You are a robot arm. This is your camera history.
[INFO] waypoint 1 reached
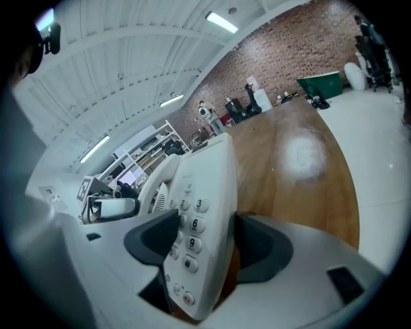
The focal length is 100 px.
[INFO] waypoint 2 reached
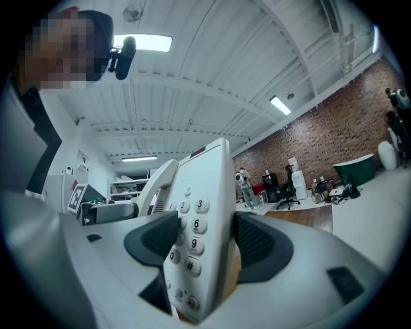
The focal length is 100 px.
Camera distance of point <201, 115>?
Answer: Point <201, 115> is at a depth of 2.20 metres.
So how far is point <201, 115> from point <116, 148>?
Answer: Taking depth into account, point <201, 115> and point <116, 148> are 2.86 metres apart.
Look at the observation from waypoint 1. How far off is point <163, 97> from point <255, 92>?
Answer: The distance of point <255, 92> from point <163, 97> is about 3.32 metres.
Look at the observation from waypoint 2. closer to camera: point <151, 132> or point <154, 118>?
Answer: Out of point <151, 132> and point <154, 118>, closest to the camera is point <154, 118>.
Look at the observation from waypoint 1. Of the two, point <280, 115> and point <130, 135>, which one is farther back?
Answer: When point <280, 115> and point <130, 135> are compared by camera distance, the farther is point <130, 135>.
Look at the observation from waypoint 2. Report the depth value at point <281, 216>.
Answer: Along the camera's viewing axis, point <281, 216> is 0.57 metres out.
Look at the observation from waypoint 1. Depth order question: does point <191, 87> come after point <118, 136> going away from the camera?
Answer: Yes
